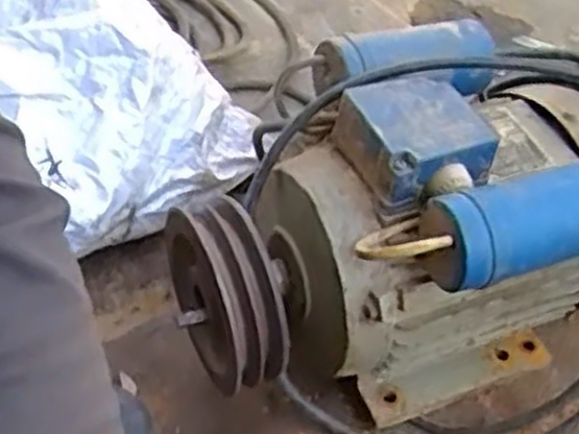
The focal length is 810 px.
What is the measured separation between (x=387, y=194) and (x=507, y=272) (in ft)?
0.28

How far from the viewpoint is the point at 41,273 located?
26.4 centimetres

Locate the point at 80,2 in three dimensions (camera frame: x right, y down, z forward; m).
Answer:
(-0.164, -0.169, 0.646)

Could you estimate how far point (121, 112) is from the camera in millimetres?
635

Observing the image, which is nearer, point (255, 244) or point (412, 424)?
point (255, 244)

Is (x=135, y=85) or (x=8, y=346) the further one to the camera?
(x=135, y=85)

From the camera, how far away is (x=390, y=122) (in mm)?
487

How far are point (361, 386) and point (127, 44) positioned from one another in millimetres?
318

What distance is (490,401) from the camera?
60.0cm

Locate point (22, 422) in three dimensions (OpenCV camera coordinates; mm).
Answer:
(-82, 63, 250)

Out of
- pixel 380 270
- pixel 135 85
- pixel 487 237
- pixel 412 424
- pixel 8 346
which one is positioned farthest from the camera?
pixel 135 85

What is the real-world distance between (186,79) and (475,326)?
319 millimetres

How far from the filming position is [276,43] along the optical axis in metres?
0.92

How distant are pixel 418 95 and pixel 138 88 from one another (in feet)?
0.79

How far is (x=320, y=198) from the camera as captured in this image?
0.49 m

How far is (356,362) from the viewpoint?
0.52 m

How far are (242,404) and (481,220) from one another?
252mm

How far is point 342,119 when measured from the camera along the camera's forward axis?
0.51m

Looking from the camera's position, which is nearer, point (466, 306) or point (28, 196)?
point (28, 196)

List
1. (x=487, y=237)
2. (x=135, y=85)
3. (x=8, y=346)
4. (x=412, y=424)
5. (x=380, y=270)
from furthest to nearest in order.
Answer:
(x=135, y=85) → (x=412, y=424) → (x=380, y=270) → (x=487, y=237) → (x=8, y=346)

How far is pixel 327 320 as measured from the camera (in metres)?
0.51

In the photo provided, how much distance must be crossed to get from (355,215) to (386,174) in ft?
0.10

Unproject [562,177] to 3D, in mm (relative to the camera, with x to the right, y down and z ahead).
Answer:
(156, -22, 458)
